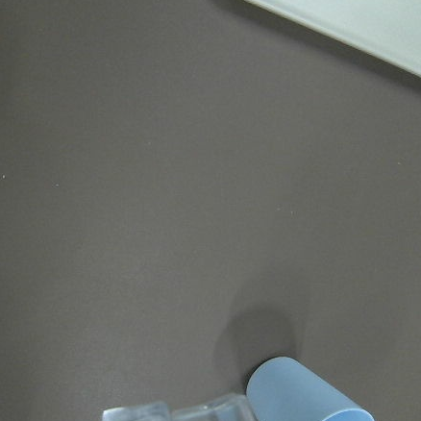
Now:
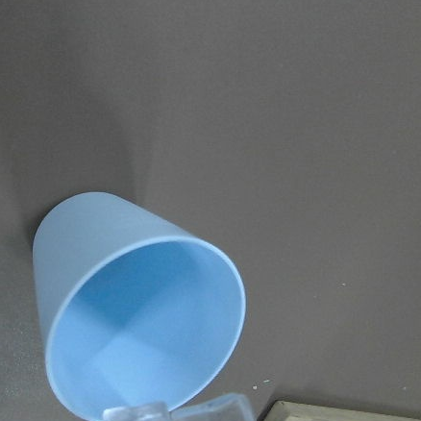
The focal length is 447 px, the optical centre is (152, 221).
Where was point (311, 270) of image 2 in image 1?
[401, 373]
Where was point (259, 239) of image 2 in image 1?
[366, 362]
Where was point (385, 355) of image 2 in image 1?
out of view
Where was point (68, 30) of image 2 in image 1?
[267, 285]
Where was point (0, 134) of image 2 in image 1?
[233, 338]
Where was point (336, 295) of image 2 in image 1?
[419, 385]
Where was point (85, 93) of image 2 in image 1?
[273, 311]
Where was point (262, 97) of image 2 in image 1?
[366, 288]
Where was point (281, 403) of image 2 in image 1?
out of view
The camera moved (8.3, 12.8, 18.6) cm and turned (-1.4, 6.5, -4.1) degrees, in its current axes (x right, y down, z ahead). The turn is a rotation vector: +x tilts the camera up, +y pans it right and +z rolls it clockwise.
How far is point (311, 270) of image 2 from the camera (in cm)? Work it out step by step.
In image 1: (401, 373)
Lens distortion: small
With the camera's turn undone = (401, 373) rotated by (1.4, -6.5, 4.1) degrees = (326, 368)
Parallax in y = 368 − 270 = 98 px
Pixels from centre = 368 − 221 = 147 px
Depth = (focal length × move down − pixels from centre × move ahead) ÷ parallax = (447 × 12.8 − 147 × 18.6) ÷ 98 = (5721.6 − 2734.2) ÷ 98 = 2987.4 ÷ 98 = 30.5 cm
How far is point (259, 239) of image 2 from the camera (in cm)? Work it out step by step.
In image 1: (366, 362)
Lens distortion: small
With the camera's turn undone = (366, 362) rotated by (1.4, -6.5, 4.1) degrees = (296, 357)
Parallax in y = 357 − 239 = 118 px
Pixels from centre = 357 − 221 = 136 px
Depth = (focal length × move down − pixels from centre × move ahead) ÷ parallax = (447 × 12.8 − 136 × 18.6) ÷ 118 = (5721.6 − 2529.6) ÷ 118 = 3192 ÷ 118 = 27.1 cm
